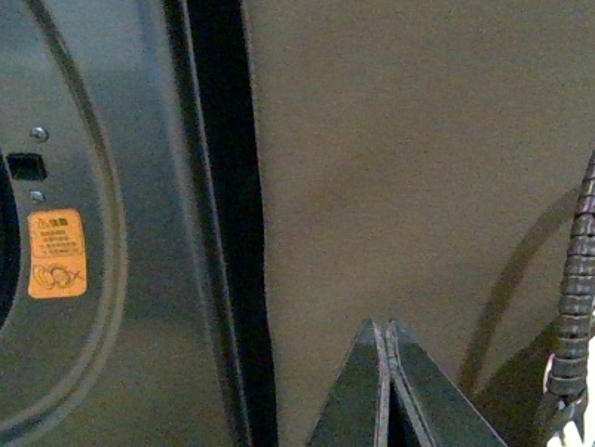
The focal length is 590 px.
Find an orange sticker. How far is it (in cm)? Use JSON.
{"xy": [58, 251], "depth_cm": 32.2}
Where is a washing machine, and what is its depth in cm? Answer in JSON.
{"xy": [45, 360], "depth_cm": 36.1}
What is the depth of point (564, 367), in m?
0.188
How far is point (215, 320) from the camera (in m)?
0.346
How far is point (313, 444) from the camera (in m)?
0.070
